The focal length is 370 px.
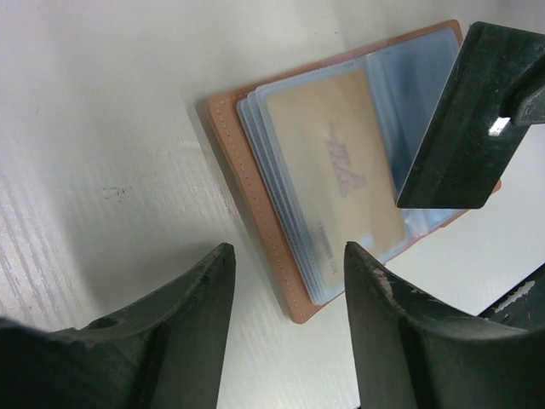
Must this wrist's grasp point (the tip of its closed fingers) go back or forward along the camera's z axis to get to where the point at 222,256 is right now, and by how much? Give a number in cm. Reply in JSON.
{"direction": "back", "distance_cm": 2.5}

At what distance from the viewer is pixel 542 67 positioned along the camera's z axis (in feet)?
0.477

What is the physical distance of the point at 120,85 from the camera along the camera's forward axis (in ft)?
0.436

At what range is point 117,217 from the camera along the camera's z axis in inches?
5.30

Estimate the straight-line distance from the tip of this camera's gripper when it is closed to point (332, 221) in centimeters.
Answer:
2.5

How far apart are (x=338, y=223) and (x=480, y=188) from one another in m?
0.077

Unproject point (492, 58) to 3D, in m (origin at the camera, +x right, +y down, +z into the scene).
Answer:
(0.087, -0.058, 0.139)

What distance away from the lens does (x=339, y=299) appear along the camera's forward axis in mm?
178

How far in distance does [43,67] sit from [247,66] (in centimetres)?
7.2

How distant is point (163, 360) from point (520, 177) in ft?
0.850

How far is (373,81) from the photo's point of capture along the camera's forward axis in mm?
171

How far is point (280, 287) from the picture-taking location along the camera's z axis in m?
0.159

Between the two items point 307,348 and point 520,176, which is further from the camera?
point 520,176

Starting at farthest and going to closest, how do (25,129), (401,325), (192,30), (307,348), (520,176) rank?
1. (520,176)
2. (307,348)
3. (192,30)
4. (25,129)
5. (401,325)

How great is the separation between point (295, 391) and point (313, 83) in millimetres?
139

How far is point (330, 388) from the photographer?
17.9 cm

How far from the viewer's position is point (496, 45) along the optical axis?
137 millimetres

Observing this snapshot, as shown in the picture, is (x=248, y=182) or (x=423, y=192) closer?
(x=248, y=182)

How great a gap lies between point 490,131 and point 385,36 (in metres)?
0.070

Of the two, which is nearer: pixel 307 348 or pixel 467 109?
pixel 467 109

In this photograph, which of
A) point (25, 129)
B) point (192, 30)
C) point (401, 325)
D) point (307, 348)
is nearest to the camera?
point (401, 325)

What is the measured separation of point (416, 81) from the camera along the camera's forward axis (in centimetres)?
18.3

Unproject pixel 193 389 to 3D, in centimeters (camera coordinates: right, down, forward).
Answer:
(-1.8, 4.3, 8.6)

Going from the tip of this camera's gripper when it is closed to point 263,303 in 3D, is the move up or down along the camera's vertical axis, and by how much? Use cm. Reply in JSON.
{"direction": "down", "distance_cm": 2.4}

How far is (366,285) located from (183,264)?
76mm

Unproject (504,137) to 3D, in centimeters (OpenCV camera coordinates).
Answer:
(10.6, -3.1, 16.1)

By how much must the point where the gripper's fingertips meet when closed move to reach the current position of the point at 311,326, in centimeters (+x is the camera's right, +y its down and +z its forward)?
(1.2, 3.8, 2.3)
